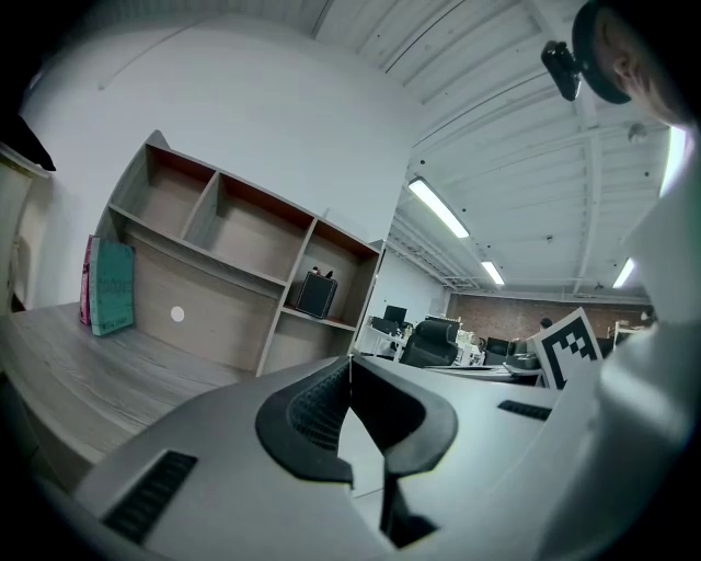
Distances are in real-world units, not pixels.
Let me check the distance from the spot at pixel (x=310, y=315) to the spot at pixel (x=393, y=227). Round it. Reply in plain English.
The vector from the spot at pixel (x=310, y=315) to the spot at pixel (x=393, y=227) has a length of 315 cm.
Need to know if the spot at pixel (x=310, y=315) is further from the camera than the spot at pixel (x=284, y=374). Reply YES or NO.
YES
Estimate the depth separation of the spot at pixel (x=393, y=227) relative to the spot at pixel (x=251, y=285). Round it. Reply in plain English.
Compared with the spot at pixel (x=251, y=285), the spot at pixel (x=393, y=227) is farther from the lens by 273 cm.
If I'm looking through this camera, how far away is the spot at pixel (x=208, y=311)? Round it. Reply in plain English.
From the viewpoint of this photo, the spot at pixel (x=208, y=311) is 43 cm away.
